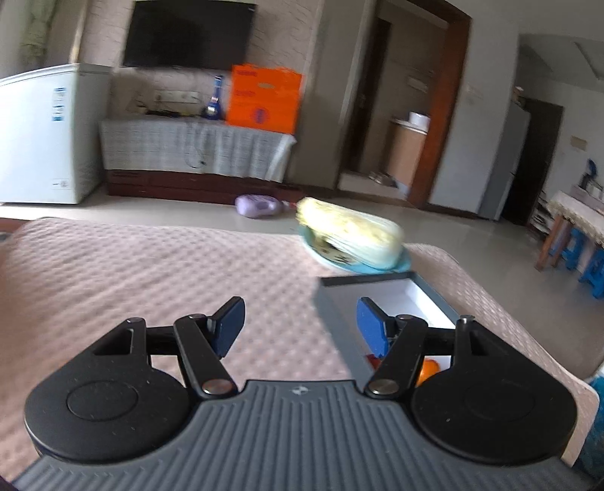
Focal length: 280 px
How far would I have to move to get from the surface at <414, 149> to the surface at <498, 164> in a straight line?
Around 1.05 m.

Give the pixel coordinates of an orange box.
<264, 99>

